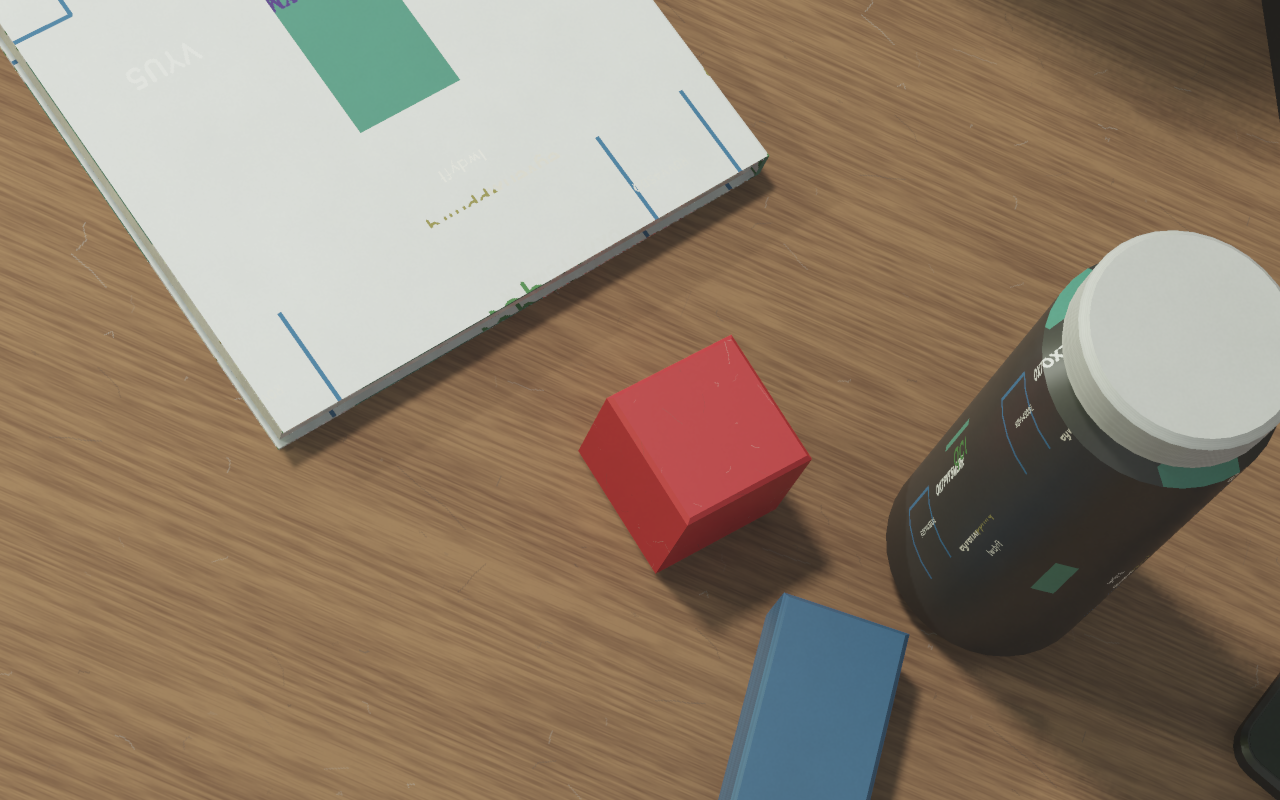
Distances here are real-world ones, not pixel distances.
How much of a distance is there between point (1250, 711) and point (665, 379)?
0.189 m

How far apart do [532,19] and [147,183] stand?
0.121 metres

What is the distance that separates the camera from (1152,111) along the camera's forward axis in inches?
36.11

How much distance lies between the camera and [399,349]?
82.1 cm

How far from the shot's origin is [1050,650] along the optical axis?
2.764 feet

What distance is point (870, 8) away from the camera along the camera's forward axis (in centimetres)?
91.0

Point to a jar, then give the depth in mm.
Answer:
(1091,443), 716 mm

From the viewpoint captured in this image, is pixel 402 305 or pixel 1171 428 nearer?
pixel 1171 428

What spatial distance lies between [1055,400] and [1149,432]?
0.089 ft

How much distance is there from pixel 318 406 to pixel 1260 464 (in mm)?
270

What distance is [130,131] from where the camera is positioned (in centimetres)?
82.9

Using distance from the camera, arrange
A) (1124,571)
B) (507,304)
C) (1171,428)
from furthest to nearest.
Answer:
(507,304) > (1124,571) > (1171,428)

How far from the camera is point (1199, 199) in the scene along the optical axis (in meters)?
0.909

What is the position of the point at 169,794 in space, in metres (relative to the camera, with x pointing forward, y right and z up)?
(0.775, -0.118, -0.099)

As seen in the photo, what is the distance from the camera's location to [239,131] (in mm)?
836

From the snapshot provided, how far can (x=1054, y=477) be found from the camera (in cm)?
73.5

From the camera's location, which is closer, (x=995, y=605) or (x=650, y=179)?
(x=995, y=605)

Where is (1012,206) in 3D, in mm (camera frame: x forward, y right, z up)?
(894, 108, 56)
